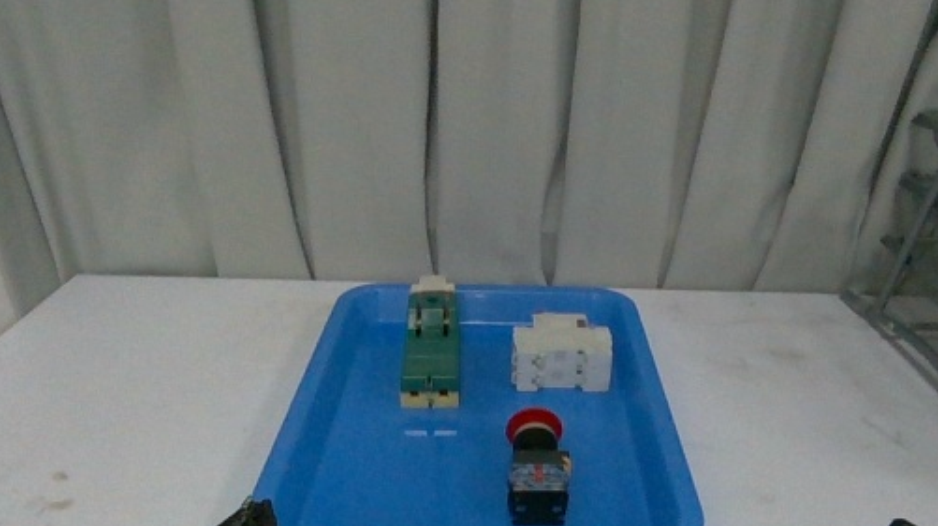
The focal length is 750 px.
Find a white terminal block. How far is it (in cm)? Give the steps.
Position in the image: (564, 354)
Endpoints: (513, 352), (611, 352)
Apparent span = 611 − 513 = 98 px
Real span ≈ 7.5 cm
Distance = focal length × real span / apparent span = 750 × 7.5 / 98 = 57.4 cm
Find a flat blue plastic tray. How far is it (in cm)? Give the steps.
Position in the image: (369, 459)
Endpoints: (284, 419), (674, 426)
Apparent span = √((674 − 284)² + (426 − 419)²) = 390 px
Real span ≈ 25.8 cm
Distance = focal length × real span / apparent span = 750 × 25.8 / 390 = 49.6 cm
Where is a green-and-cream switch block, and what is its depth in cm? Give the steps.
Position in the image: (433, 347)
Endpoints: (405, 344), (459, 344)
Apparent span = 459 − 405 = 54 px
Real span ≈ 4.2 cm
Distance = focal length × real span / apparent span = 750 × 4.2 / 54 = 58.3 cm
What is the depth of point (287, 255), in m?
0.705
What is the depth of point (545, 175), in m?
0.664
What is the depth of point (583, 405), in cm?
57.1
